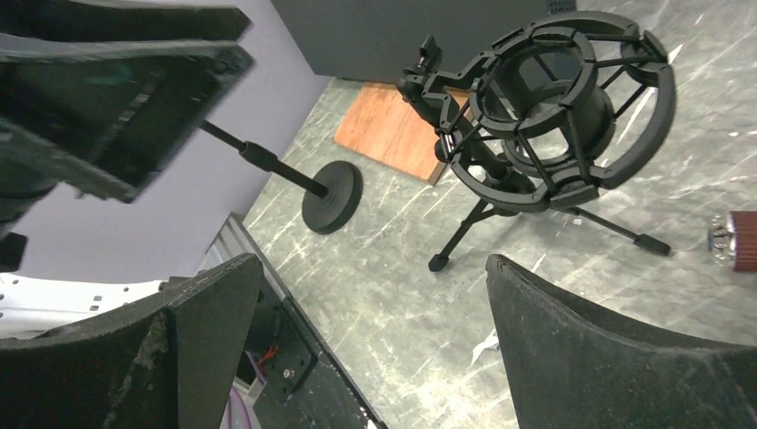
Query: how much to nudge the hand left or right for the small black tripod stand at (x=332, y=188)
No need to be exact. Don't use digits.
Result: sixty-nine millimetres left
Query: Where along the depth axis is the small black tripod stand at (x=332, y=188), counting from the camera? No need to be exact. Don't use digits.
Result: five hundred thirty-seven millimetres
